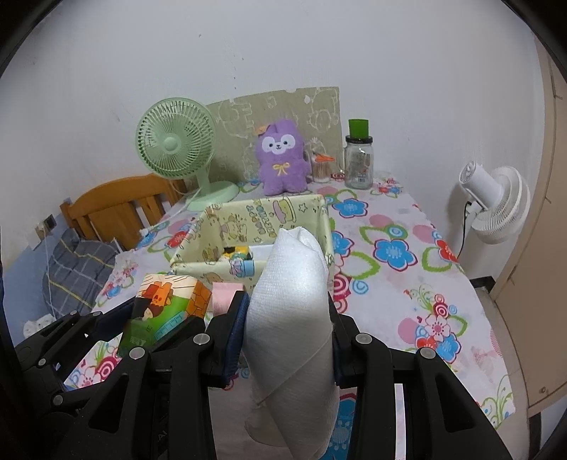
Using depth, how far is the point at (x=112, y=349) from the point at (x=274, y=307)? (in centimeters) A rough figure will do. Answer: About 34 cm.
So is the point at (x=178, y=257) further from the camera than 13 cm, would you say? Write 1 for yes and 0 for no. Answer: 1
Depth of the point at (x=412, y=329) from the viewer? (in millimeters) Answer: Depth: 224 mm.
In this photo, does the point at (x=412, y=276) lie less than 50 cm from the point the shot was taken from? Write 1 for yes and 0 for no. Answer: 1
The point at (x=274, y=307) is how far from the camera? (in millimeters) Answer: It's 83 mm away.
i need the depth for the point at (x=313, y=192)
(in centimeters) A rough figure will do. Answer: Maybe 56 cm.
